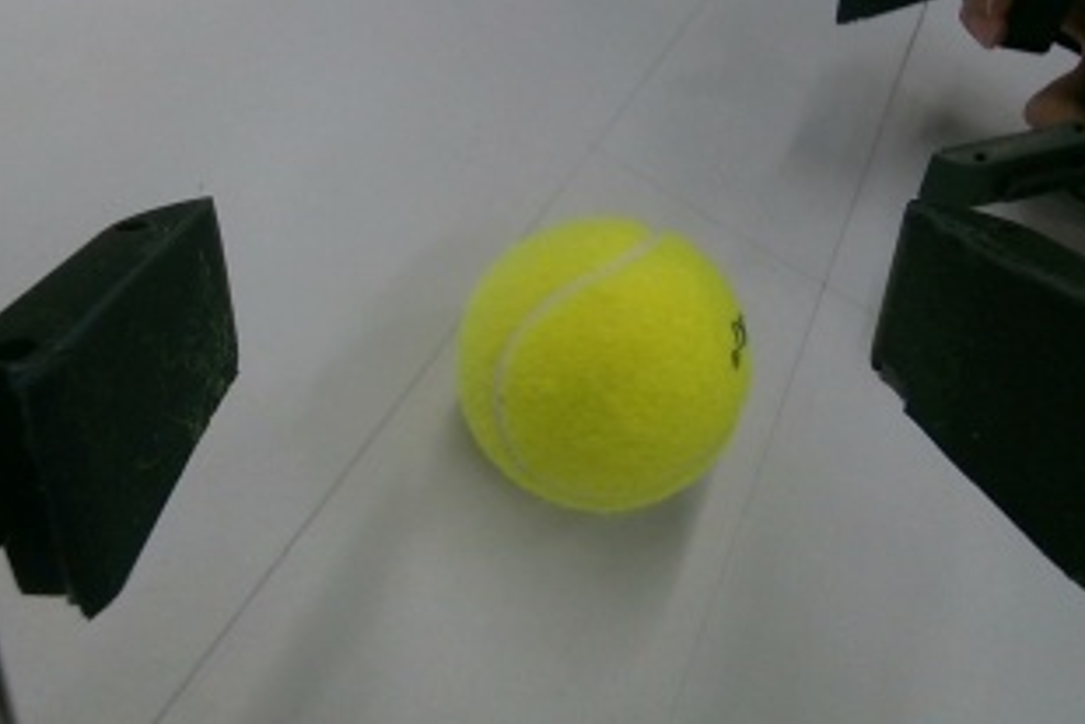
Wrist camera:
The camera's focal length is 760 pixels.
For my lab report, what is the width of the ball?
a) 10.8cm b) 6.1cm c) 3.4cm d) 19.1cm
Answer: b)
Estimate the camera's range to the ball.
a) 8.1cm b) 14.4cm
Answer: b)
